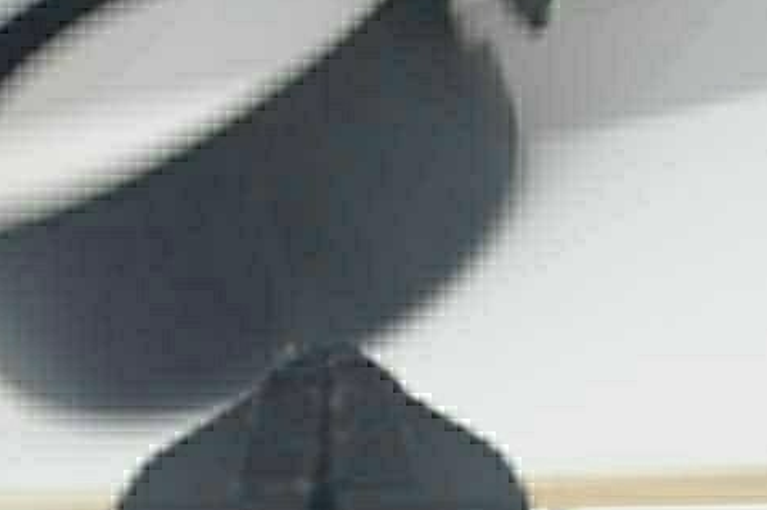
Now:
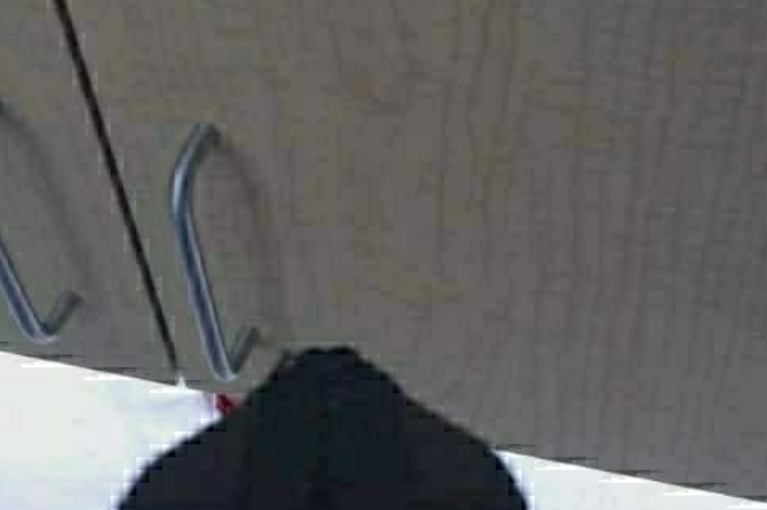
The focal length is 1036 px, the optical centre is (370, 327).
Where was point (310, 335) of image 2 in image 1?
hidden
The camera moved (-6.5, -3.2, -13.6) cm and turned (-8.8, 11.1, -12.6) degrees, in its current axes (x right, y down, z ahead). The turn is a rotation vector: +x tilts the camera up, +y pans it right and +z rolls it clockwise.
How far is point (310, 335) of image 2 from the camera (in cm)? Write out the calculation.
Same point in image 1: hidden, so can't triangulate
Depth ≈ 43.1 cm
